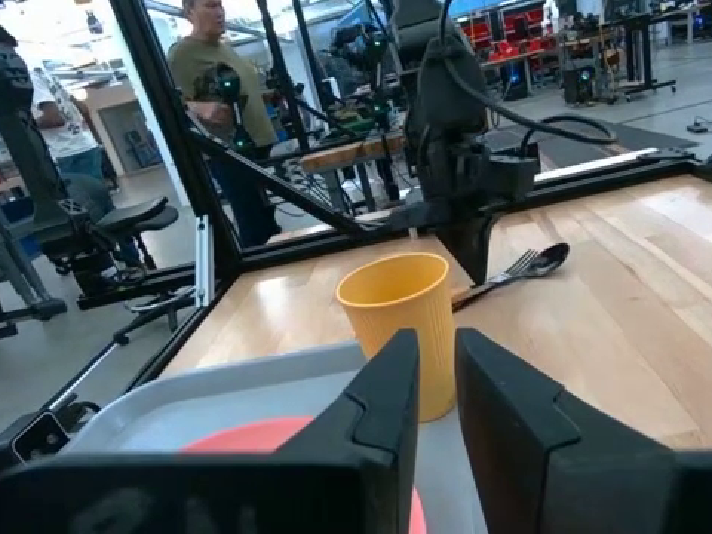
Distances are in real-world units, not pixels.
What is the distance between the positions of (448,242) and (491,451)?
0.445 meters

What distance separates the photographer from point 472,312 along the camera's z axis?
49.6 cm

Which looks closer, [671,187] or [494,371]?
[494,371]

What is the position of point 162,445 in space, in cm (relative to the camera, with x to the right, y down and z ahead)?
(-17.0, 15.8, 43.7)

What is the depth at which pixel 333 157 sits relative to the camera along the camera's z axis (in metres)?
2.154

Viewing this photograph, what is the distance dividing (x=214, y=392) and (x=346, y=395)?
1.497 ft

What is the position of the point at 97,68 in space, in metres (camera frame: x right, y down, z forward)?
(-2.694, -2.075, 5.208)

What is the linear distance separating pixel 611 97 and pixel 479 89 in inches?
238.65

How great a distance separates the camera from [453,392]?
1.189 feet

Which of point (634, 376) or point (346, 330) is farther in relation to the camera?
point (346, 330)

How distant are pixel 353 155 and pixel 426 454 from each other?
190.4 centimetres

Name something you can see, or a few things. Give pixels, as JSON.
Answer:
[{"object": "standing person", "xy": [214, 74]}]

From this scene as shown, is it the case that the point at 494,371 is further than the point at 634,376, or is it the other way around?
the point at 634,376

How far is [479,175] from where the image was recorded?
1.502ft

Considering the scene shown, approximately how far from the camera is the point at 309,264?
2.573 ft

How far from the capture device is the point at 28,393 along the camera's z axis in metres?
2.867

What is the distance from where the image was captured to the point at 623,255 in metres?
0.506

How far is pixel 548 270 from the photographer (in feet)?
1.722
